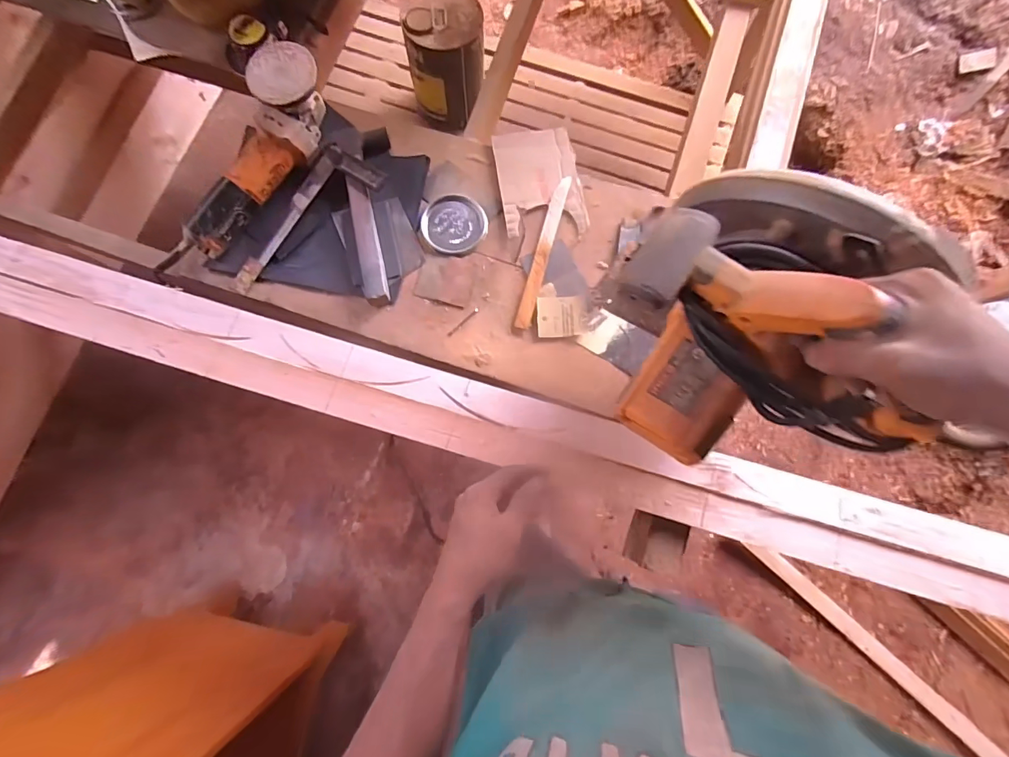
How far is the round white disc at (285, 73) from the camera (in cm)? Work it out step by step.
Endpoints: (244, 74), (317, 73)
True size ≈ 9.5 cm
Size in pixels = √((317 − 244)² + (74 − 73)²) = 73 px
Focal length ≈ 450 px
Depth = focal length × true size ÷ size in pixels = 450 × 9.5 ÷ 73 = 58.6 cm
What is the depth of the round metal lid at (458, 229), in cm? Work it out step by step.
Endpoints: (419, 225), (488, 225)
True size ≈ 10.0 cm
Size in pixels = 488 − 419 = 69 px
Depth = focal length × true size ÷ size in pixels = 450 × 10.0 ÷ 69 = 65.2 cm
